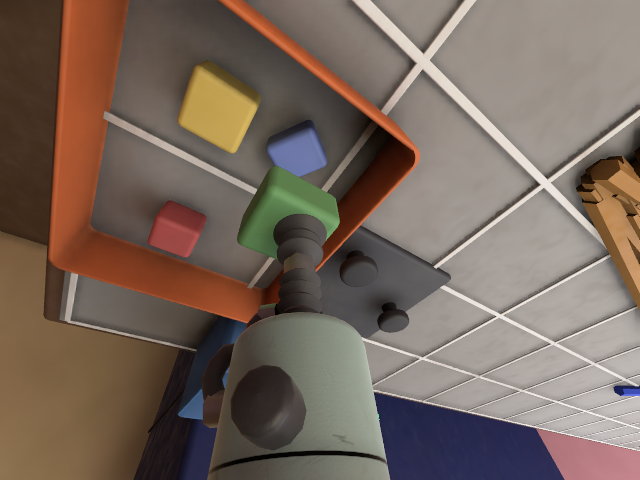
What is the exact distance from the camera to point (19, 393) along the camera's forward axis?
83.8cm

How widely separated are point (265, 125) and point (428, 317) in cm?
31.5

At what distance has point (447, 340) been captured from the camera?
16.05 inches

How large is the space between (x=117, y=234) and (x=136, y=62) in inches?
5.91

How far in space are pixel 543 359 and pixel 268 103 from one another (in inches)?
23.74

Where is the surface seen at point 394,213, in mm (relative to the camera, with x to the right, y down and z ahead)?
(68, -24, 245)

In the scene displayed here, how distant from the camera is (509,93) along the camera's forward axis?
18.3 centimetres

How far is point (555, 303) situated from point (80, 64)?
1.699 ft

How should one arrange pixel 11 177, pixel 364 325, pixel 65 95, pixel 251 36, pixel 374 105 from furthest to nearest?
pixel 11 177
pixel 364 325
pixel 374 105
pixel 251 36
pixel 65 95

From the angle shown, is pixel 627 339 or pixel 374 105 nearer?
pixel 374 105

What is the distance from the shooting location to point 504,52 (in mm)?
168

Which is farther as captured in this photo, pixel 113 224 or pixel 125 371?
pixel 125 371

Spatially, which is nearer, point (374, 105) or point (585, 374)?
point (374, 105)

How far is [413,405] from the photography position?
0.840 meters

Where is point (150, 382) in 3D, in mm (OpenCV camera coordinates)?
(-664, 558, 1046)

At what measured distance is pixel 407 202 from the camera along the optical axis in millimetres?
238

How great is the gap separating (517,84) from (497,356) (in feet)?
1.451

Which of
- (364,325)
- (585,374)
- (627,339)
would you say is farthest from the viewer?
(585,374)

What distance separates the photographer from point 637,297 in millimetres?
339

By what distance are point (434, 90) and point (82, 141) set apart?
0.227 meters

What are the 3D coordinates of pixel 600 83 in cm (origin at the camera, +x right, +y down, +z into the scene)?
(19.2, -10.7, 18.3)

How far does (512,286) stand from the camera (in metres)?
0.328

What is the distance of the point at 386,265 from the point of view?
0.278 m
